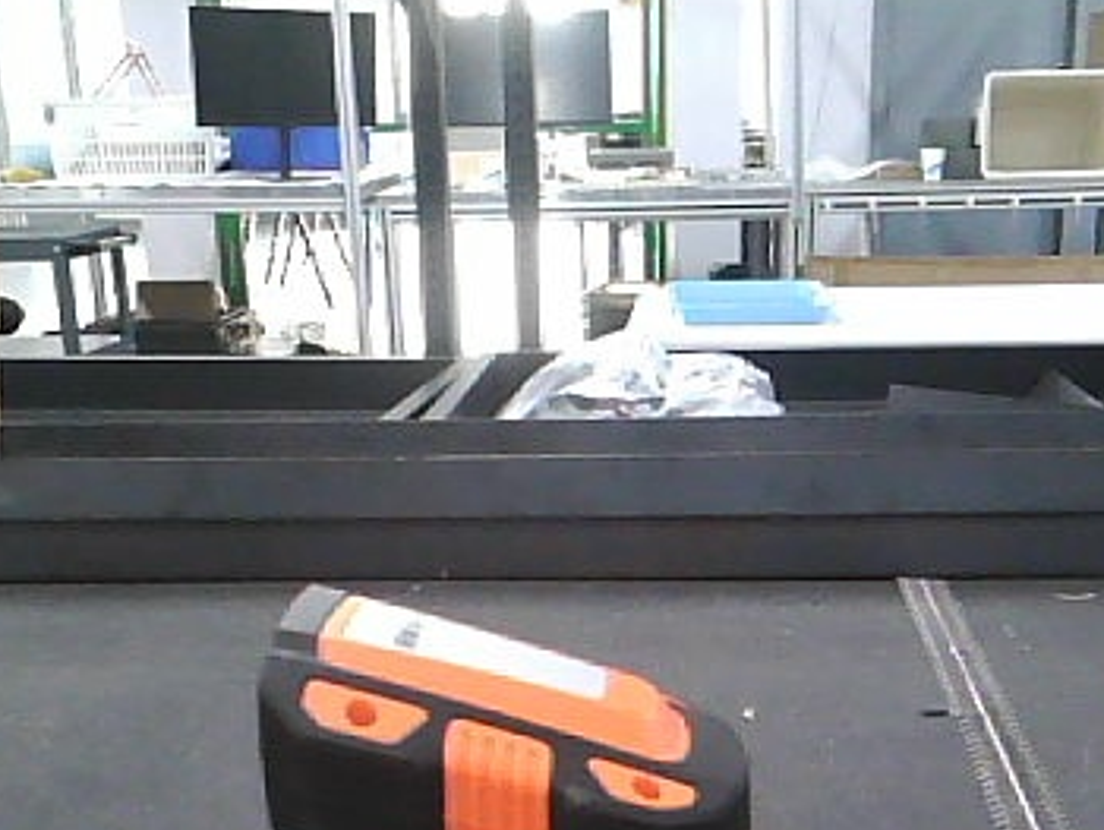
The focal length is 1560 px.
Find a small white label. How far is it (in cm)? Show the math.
Pixel: (376, 626)
Endpoints: (352, 618), (606, 680)
Apparent span = sqrt((606 - 352)^2 + (680 - 618)^2) = 261 px
Real span: about 5.4 cm
Depth = focal length * real span / apparent span = 1560 * 5.4 / 261 = 32.3 cm
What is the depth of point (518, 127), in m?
1.887
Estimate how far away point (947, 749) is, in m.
0.691
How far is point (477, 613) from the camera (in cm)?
88.1
